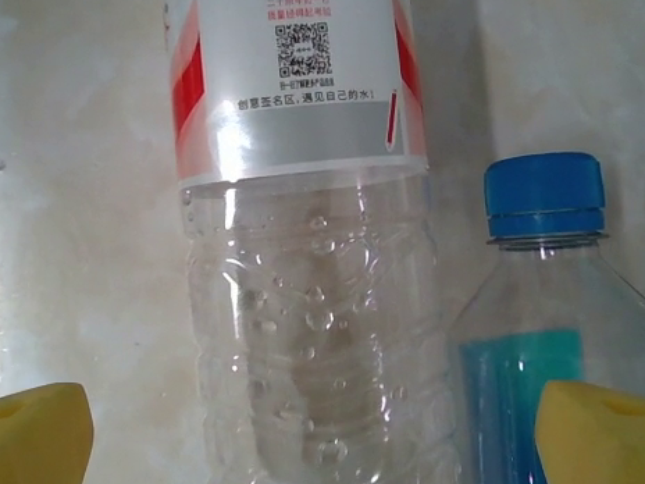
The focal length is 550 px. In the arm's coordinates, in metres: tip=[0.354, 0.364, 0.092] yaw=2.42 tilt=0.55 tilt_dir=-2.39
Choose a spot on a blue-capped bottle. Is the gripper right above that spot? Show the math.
Blue-capped bottle: pixel (551, 205)
Spot straight below the gripper: (298, 341)
Gap right in the image ≈ 0.063 m
Gap up in the image ≈ 0.039 m
Image right, in the arm's axes = (cos(yaw), sin(yaw)) = (cos(2.42), sin(2.42)) = (-0.751, 0.661)
Image up, in the arm's axes = (-sin(yaw), cos(yaw)) = (-0.661, -0.751)
Move = gap right × image right + gap up × image up = 0.063 × (-0.751, 0.661) + 0.039 × (-0.661, -0.751) = (-0.073, 0.012) m
New position = tip + move = (0.354, 0.364) + (-0.073, 0.012) = (0.281, 0.376) m
Length of the move = √((-0.073)² + 0.012²) = 0.074 m
Lined up (within 0.02 m)? 0.074 ≥ 0.02, so no
